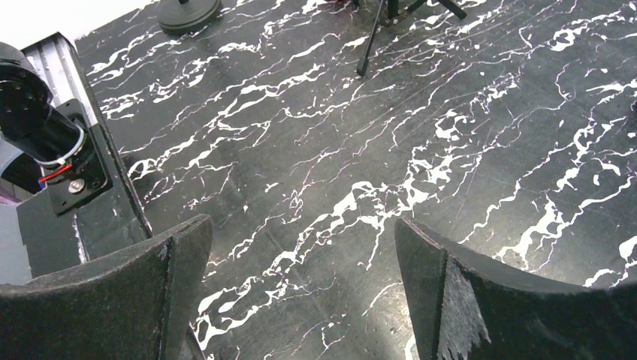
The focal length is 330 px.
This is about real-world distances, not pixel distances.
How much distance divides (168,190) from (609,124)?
0.472 m

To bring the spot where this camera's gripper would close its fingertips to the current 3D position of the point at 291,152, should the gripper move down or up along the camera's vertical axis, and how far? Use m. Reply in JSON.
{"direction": "up", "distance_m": 0.052}

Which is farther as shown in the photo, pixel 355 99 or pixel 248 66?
pixel 248 66

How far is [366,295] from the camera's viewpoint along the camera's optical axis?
279 millimetres

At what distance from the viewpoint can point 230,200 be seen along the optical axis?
1.151ft

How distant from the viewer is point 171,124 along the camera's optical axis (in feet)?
1.399

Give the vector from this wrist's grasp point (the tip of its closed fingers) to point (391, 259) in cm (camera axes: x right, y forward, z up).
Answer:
(7.3, 14.3, -5.0)

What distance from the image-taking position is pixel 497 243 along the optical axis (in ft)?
0.930

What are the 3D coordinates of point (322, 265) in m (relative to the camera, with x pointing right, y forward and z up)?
(0.003, 0.299, -0.075)

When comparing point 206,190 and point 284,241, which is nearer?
point 284,241

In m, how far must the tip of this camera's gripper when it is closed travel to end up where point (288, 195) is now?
0.195

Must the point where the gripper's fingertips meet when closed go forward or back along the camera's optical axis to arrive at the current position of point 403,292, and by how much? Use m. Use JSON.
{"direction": "forward", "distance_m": 0.126}

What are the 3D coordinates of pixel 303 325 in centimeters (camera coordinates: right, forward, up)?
(-1.3, 27.5, -12.1)

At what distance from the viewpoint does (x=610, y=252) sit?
26.5 cm

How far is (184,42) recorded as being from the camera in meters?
0.517

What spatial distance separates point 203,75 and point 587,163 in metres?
0.472

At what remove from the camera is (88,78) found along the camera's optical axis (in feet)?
1.680

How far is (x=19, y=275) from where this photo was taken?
345 mm

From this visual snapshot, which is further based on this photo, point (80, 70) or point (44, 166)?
point (80, 70)

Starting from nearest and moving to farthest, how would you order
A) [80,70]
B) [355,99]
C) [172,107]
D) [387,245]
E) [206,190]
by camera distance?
[387,245] → [206,190] → [355,99] → [172,107] → [80,70]

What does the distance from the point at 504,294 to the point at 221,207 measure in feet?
1.043

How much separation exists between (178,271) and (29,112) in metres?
0.364

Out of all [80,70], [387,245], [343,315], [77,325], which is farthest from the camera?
[80,70]

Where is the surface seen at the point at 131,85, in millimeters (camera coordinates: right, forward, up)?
(-280, 483, 146)

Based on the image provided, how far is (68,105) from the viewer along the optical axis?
0.482 meters

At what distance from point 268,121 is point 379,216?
0.183 meters

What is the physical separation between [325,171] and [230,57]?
10.08 inches
